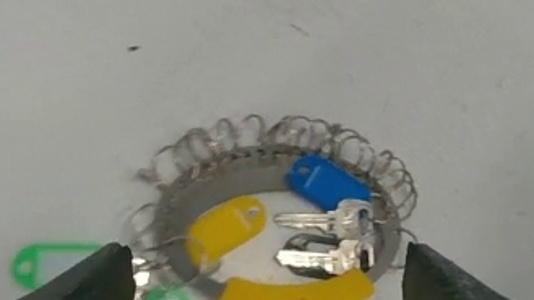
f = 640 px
[request] Starting at the blue-tagged key @ column 322, row 180 and applying the offset to the yellow tag @ column 234, row 221 twice, on which side of the yellow tag @ column 234, row 221 do you land, left or right?
[reply] left
[request] Does moving the yellow tag @ column 234, row 221 a short way to the right in the image take it farther from the blue-tagged key @ column 322, row 180?
[reply] no
